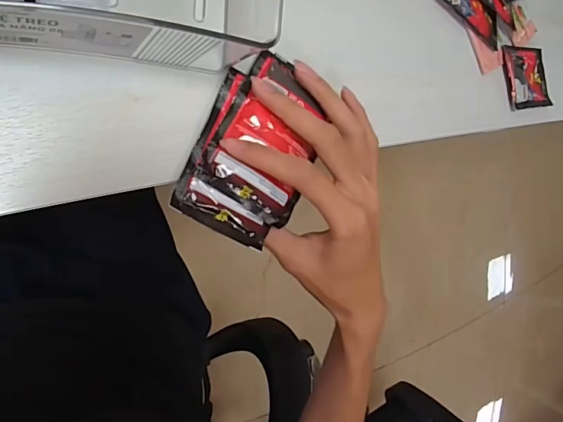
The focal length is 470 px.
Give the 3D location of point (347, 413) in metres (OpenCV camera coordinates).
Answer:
(0.065, 0.166, 0.370)

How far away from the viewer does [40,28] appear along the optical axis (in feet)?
0.636

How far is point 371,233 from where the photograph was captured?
0.302 m

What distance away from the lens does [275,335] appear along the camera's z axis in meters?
0.550

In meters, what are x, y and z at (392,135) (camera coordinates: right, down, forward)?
(0.093, -0.060, 0.374)

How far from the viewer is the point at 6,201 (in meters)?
0.222

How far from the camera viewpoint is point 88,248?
1.383ft

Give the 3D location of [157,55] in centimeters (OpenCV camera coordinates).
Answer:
(-6.9, -9.2, 25.9)

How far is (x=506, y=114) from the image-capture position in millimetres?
448

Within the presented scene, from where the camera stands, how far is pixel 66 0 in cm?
23.1

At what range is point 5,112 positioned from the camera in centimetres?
21.9

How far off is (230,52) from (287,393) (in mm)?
394

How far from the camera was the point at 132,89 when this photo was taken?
256mm
